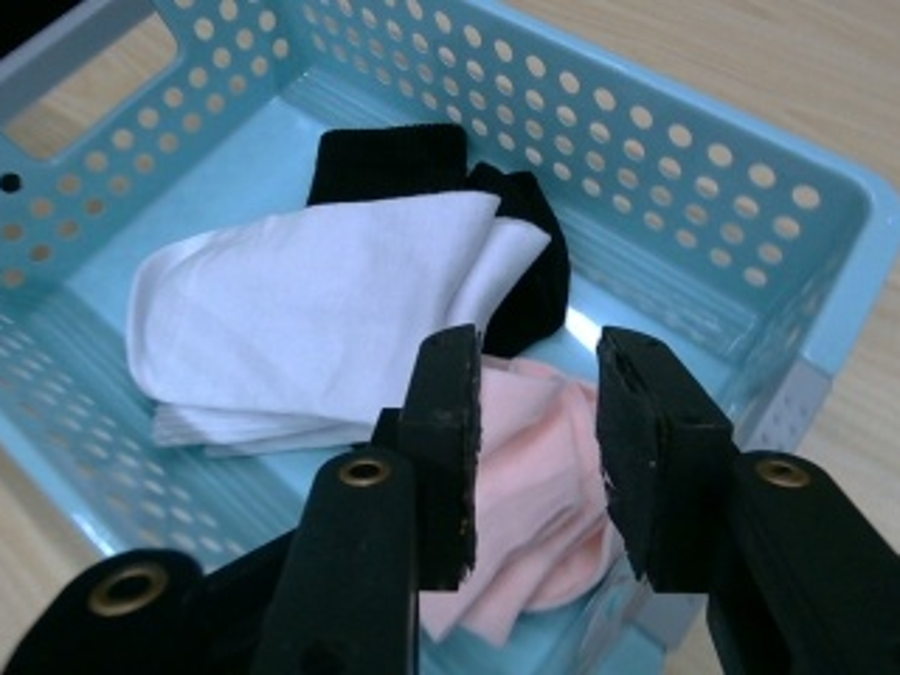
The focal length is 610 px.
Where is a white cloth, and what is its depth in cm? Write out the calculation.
Location: (291, 305)
Endpoints: (126, 345), (496, 308)
Apparent size = √((496 - 126)² + (345 - 308)²) = 372 px
True size ≈ 14.6 cm
Depth = focal length × true size / apparent size = 610 × 14.6 / 372 = 23.9 cm
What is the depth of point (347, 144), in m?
0.279
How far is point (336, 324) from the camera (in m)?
0.222
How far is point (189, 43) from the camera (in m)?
0.272
